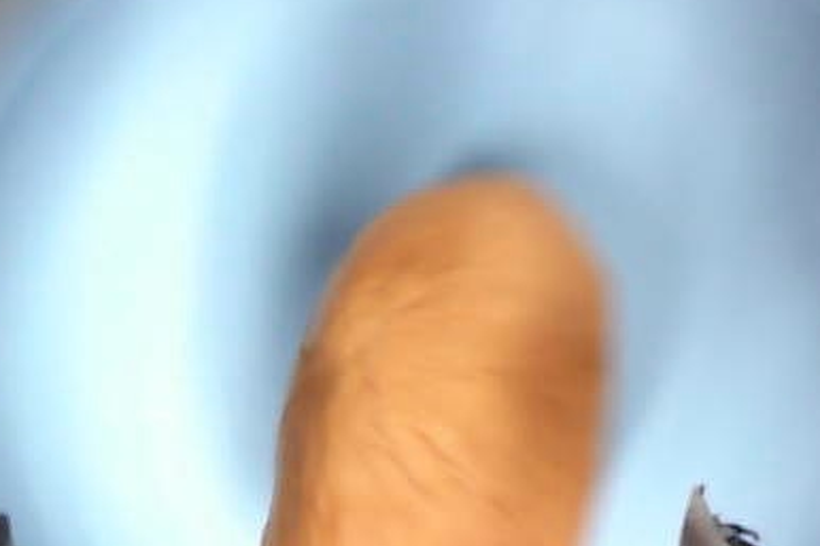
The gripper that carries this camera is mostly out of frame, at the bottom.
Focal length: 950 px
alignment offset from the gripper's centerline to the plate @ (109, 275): left 1.9 inches, up 0.7 inches
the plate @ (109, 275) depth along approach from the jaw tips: 2.7 inches
